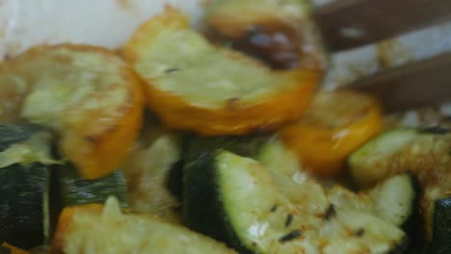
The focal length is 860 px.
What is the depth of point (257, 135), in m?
0.182
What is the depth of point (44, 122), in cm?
17.4
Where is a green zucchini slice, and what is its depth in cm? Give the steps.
Position in the image: (373, 200)
Endpoints: (257, 158), (417, 208)
Apparent size = √((417 − 257)² + (208 − 158)²) = 168 px
Actual size ≈ 3.4 cm
Distance = focal length × actual size / apparent size = 860 × 3.4 / 168 = 17.4 cm
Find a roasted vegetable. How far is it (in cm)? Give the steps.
Position in the image: (212, 81)
Endpoints: (123, 50), (301, 114)
Apparent size = √((301 − 123)² + (114 − 50)²) = 189 px
Actual size ≈ 4.1 cm
Distance = focal length × actual size / apparent size = 860 × 4.1 / 189 = 18.7 cm
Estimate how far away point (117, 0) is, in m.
0.205
